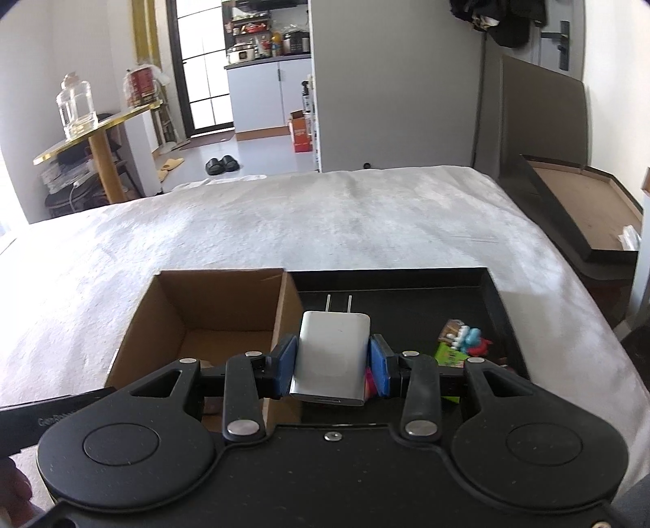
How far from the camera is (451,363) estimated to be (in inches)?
10.05

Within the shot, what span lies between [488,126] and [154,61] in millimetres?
3159

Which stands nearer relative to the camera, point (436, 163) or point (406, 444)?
point (406, 444)

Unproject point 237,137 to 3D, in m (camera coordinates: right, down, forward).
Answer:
(-0.908, -1.224, 2.591)

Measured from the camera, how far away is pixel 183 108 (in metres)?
2.675

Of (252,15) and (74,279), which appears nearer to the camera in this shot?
(74,279)

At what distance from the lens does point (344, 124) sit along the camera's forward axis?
1.486 metres

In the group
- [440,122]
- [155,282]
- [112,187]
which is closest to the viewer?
[155,282]

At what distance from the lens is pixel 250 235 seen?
0.534m

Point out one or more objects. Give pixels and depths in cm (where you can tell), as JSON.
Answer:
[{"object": "white wall charger", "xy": [331, 358], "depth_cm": 12.1}, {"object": "black tray", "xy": [494, 301], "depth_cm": 34.2}, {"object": "gold round table", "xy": [98, 134]}, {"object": "green block", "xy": [449, 353], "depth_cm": 26.3}, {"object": "open cardboard box", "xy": [171, 309], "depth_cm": 31.0}]

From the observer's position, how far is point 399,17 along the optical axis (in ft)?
3.603

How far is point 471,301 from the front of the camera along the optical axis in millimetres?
367

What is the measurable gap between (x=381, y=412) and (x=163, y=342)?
0.242 meters

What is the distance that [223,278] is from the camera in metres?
0.287

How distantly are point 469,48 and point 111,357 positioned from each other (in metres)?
1.859

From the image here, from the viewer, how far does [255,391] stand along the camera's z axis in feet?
0.237

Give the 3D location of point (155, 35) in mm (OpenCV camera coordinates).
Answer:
(-1862, -2417, 2034)

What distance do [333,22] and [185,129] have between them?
2.395 metres
